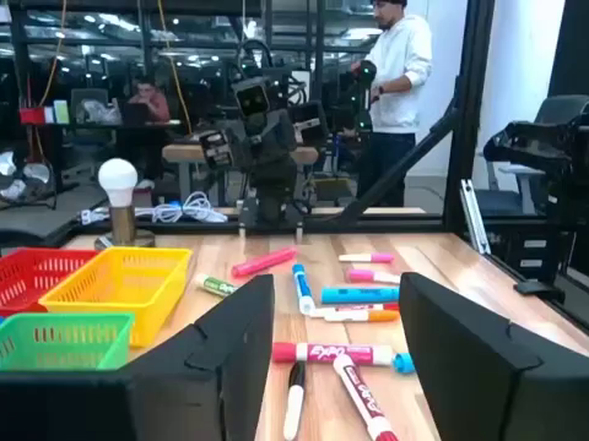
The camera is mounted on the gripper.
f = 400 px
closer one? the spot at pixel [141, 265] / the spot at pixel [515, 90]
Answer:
the spot at pixel [141, 265]
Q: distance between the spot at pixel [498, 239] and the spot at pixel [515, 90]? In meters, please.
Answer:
~3.48 m
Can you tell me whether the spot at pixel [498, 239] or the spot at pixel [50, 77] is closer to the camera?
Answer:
the spot at pixel [498, 239]
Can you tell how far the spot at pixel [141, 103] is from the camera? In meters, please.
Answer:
~3.95 m
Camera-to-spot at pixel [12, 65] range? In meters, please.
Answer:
~3.79 m
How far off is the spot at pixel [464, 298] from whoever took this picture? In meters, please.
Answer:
~0.09 m
